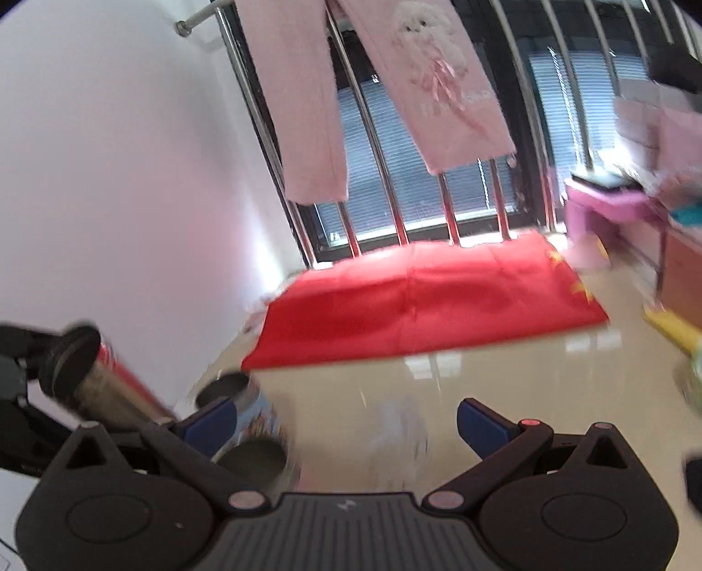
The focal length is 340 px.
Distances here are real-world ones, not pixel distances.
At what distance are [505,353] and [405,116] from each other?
20.56 inches

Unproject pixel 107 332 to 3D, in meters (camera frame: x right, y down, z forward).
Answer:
(-0.407, 0.069, 0.454)

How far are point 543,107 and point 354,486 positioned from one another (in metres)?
0.899

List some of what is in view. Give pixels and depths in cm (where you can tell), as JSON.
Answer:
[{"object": "barred window", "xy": [434, 197]}, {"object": "red cloth", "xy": [429, 306], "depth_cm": 58.6}, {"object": "pink stool", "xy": [606, 209], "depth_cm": 49.6}]

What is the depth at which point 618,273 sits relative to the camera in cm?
49.3

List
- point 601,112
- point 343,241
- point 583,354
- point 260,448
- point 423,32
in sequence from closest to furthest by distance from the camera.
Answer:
point 260,448 < point 583,354 < point 423,32 < point 601,112 < point 343,241

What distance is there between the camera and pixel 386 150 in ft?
2.702

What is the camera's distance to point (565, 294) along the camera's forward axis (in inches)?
19.07

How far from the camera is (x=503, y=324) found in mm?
481

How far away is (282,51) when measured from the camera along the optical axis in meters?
0.627

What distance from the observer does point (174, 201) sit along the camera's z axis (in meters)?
0.655

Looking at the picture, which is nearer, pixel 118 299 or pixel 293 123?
pixel 118 299

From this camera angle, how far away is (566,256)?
60.8cm

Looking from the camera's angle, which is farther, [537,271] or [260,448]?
[537,271]

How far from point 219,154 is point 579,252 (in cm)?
90.9

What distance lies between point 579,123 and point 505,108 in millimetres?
192

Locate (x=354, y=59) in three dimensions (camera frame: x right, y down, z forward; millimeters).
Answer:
(10, -551, 688)

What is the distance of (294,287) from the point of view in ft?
2.647
